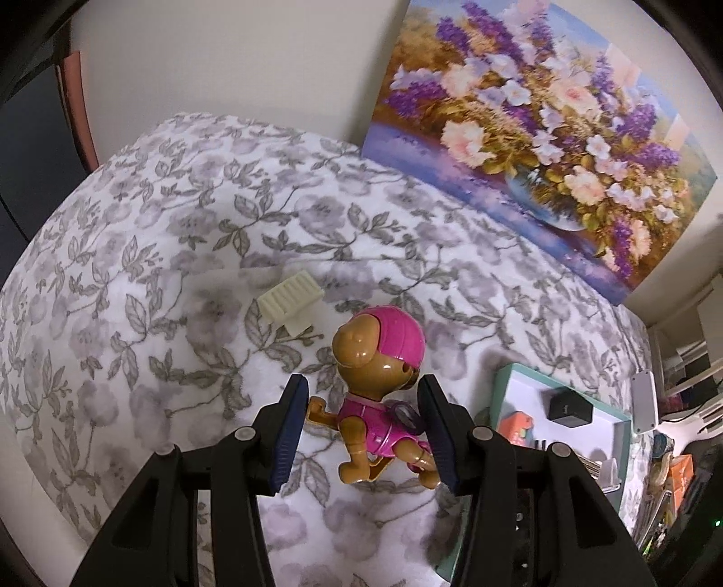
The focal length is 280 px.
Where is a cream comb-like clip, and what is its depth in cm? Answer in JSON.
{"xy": [284, 304], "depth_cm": 21.9}
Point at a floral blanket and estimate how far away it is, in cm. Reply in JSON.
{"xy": [136, 341], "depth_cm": 21.3}
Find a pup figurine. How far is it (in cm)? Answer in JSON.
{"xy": [377, 349], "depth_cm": 9.9}
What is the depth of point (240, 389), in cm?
22.1
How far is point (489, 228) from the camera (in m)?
0.390
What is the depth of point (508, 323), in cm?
31.1
